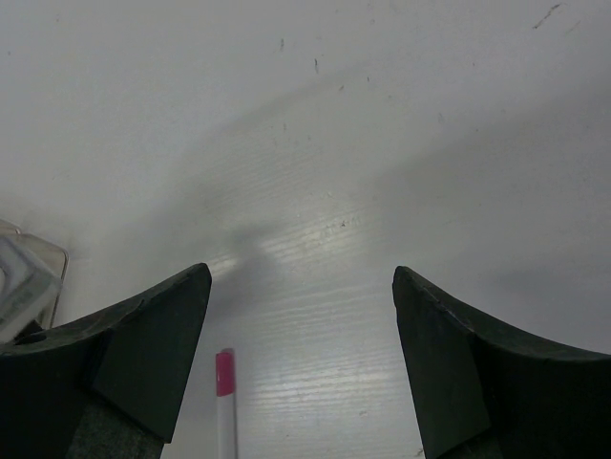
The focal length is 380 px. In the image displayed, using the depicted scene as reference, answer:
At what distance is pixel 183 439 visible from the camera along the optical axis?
1.004 ft

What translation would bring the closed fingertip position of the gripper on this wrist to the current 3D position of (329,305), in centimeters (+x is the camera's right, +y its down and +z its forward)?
(1.7, 3.7, 11.8)

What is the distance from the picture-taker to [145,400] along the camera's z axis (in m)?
0.096

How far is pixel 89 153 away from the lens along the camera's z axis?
1.197 ft

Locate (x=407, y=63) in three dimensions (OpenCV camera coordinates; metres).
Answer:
(0.064, -0.112, 0.256)

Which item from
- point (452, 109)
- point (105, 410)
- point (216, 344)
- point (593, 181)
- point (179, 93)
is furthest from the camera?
point (179, 93)

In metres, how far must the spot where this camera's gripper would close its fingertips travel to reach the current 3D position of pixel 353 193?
0.128

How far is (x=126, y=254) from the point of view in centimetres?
34.0

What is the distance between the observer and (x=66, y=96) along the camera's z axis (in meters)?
0.381

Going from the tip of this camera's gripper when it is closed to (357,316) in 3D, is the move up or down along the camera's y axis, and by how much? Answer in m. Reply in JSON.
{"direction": "down", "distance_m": 0.043}

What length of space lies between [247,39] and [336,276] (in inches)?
8.04

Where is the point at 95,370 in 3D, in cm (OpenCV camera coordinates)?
(-4.3, 2.9, 7.4)

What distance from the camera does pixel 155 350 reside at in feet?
0.331

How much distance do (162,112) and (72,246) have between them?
163 mm

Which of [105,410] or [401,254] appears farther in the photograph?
[401,254]

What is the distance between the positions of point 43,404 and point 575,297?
0.814ft

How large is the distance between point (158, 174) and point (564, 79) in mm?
311

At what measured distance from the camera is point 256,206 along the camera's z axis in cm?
29.3

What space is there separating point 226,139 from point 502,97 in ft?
0.668

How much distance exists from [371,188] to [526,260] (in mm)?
106

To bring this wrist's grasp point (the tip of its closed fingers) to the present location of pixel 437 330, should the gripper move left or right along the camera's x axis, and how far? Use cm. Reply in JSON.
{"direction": "right", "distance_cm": 3.6}

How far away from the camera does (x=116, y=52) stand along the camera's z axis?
358 mm

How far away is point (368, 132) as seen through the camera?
0.264 meters

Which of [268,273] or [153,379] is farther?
[268,273]

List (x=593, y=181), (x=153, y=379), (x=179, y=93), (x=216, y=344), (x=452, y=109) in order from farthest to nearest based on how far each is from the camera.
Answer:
(x=179, y=93)
(x=216, y=344)
(x=452, y=109)
(x=593, y=181)
(x=153, y=379)

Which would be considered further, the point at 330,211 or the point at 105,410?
the point at 330,211

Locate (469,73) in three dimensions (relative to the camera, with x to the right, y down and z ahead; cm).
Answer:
(10.1, -10.0, 24.1)
